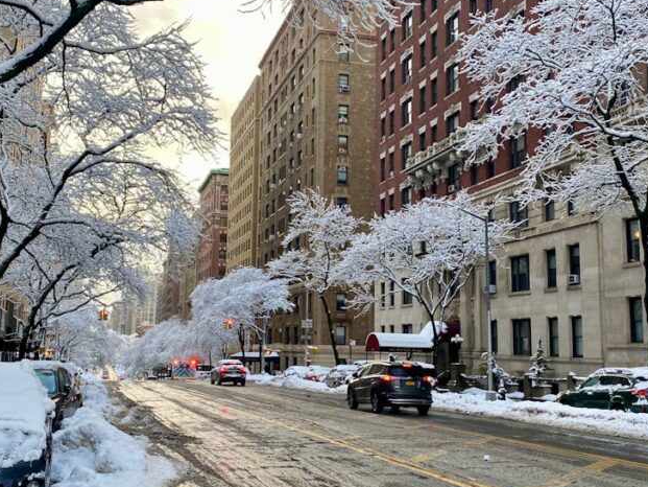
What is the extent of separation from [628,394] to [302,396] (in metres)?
17.9

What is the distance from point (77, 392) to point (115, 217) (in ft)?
37.8

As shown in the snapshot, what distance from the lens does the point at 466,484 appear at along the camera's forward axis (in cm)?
1093

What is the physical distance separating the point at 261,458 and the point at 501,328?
34.0 metres

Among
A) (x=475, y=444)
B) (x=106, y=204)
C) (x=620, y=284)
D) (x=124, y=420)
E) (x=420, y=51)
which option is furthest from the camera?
(x=420, y=51)

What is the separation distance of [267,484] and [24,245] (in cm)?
1411

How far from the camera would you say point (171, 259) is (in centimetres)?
3023

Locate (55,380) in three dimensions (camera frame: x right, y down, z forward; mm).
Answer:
(-6267, 3205, 17570)

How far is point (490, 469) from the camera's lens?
12416 millimetres

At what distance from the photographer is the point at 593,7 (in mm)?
24607

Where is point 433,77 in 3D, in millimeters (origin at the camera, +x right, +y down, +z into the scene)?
(7781, -11753, 53466)

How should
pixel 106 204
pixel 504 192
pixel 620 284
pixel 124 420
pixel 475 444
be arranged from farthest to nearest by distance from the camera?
1. pixel 504 192
2. pixel 620 284
3. pixel 106 204
4. pixel 124 420
5. pixel 475 444

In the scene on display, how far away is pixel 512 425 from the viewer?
22.0 meters

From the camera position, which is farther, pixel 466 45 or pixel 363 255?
pixel 363 255

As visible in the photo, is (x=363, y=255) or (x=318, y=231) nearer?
(x=363, y=255)

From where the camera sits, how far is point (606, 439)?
60.5ft

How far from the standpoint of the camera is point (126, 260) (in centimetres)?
3307

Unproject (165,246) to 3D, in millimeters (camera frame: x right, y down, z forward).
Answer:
(-6190, 100, 29317)

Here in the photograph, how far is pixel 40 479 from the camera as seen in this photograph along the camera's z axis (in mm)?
9114

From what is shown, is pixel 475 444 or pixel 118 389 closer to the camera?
pixel 475 444

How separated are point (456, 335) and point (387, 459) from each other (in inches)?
1316

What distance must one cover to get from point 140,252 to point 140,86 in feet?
44.9

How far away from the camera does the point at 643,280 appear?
1355 inches
